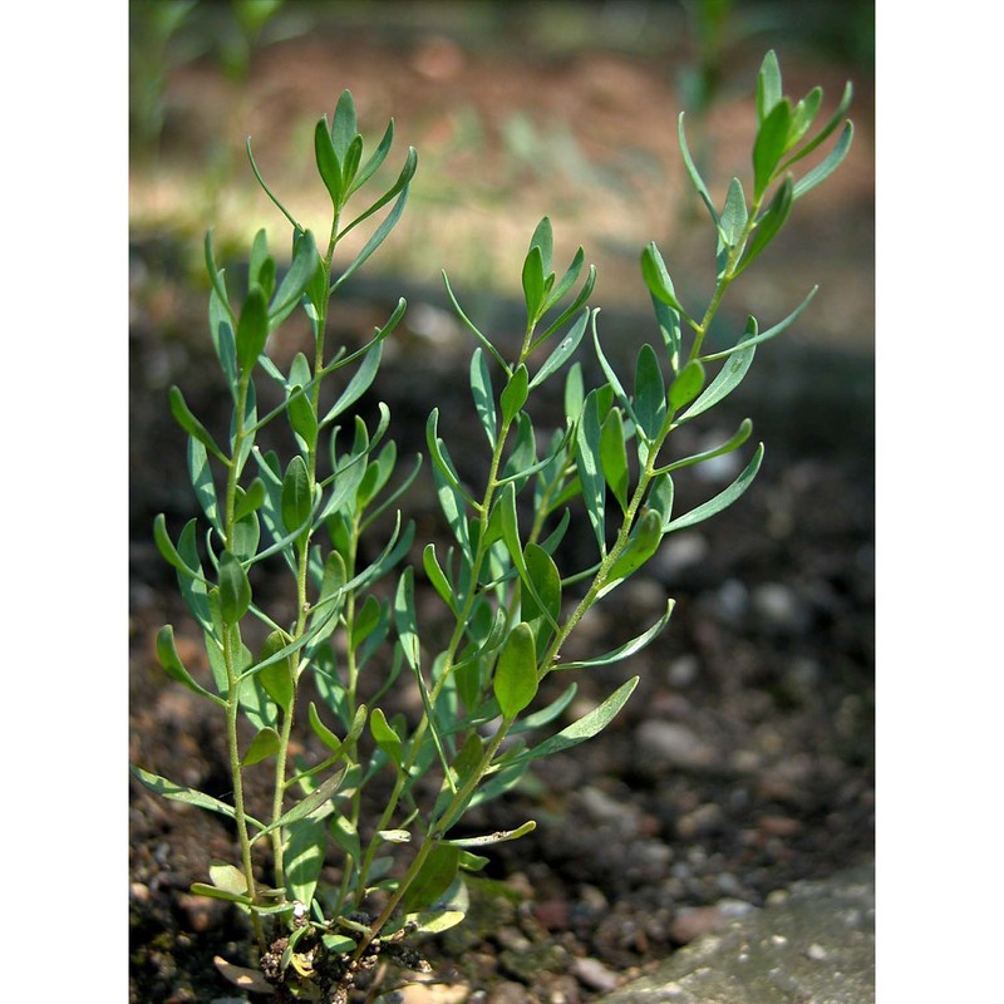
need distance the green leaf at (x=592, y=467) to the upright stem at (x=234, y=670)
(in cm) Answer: Estimated: 7.7 centimeters.
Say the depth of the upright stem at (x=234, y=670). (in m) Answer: It's 0.355 meters away.
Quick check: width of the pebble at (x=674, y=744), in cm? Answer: Just about 1.1 centimeters.
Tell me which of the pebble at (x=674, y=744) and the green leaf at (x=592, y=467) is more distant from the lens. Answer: It would be the pebble.
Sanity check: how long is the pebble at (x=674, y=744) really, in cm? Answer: It's 2.3 centimeters long.
